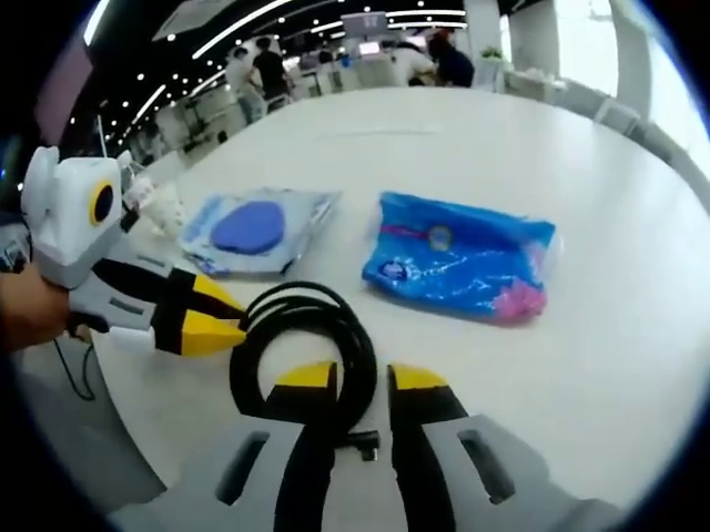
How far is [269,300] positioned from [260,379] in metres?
0.07

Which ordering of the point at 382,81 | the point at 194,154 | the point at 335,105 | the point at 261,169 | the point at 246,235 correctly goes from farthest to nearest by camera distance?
the point at 194,154, the point at 382,81, the point at 335,105, the point at 261,169, the point at 246,235

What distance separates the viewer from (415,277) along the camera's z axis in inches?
6.29

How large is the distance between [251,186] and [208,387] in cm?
30.2

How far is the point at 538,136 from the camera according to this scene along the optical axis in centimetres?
31.8

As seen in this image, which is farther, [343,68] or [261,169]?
[343,68]

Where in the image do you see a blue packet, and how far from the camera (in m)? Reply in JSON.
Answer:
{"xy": [460, 254], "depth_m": 0.158}

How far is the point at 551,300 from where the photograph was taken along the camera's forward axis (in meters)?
0.13

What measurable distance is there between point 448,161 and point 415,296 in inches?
8.44

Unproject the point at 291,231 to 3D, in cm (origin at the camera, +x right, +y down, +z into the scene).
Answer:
(-6.8, -3.1, 22.7)

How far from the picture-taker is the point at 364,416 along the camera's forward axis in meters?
0.11

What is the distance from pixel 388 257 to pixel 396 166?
16.6 cm

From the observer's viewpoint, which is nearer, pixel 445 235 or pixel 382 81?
pixel 445 235

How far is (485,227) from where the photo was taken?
0.15m

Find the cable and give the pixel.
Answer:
(334, 316)

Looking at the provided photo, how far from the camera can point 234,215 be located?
0.26m

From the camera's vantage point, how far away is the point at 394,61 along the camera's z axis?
1.40 m

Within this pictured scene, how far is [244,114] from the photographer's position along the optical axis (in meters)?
2.62

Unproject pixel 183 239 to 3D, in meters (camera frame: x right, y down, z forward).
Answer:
(-0.235, -0.030, 0.251)
